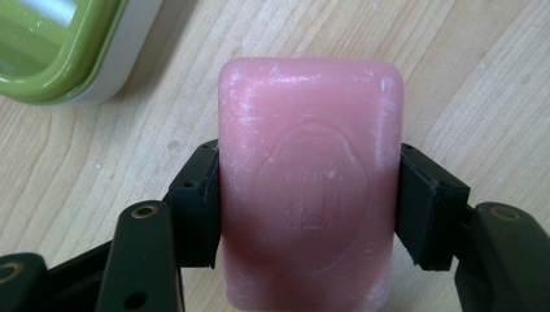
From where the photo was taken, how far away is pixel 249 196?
70mm

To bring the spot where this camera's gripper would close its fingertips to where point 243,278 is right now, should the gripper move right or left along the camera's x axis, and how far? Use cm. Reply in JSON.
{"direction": "left", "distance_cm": 1.8}

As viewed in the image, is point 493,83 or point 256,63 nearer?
point 256,63

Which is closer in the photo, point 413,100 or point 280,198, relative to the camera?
point 280,198

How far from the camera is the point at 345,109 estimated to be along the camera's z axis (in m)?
0.067

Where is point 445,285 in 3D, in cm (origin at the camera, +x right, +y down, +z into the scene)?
(7.8, 5.9, 12.9)

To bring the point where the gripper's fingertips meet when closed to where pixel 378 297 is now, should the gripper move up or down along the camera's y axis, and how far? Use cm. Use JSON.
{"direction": "down", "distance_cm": 3.1}

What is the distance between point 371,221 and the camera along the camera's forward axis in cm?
7.2

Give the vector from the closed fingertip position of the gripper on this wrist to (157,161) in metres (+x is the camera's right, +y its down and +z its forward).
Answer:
(-0.061, -0.005, 0.009)

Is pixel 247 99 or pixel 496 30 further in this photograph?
pixel 496 30

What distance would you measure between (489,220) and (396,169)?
2.2 cm

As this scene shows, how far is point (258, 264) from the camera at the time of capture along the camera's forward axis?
7.2cm

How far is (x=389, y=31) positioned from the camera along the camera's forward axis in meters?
0.111

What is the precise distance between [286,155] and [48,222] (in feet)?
0.421

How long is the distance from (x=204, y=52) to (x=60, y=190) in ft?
0.296

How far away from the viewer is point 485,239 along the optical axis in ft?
0.187

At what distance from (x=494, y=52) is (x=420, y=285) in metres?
0.104

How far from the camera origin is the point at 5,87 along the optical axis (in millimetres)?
81

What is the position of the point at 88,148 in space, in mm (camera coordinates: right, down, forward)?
(-82, -3, 123)

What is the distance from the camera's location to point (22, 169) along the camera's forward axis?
0.125 meters

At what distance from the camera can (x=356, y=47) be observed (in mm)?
112

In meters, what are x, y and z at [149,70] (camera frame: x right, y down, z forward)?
(-0.052, -0.035, 0.116)

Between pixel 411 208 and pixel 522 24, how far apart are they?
9.6 cm

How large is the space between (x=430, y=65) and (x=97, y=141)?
0.143 m

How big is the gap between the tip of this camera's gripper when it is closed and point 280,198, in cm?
4.5
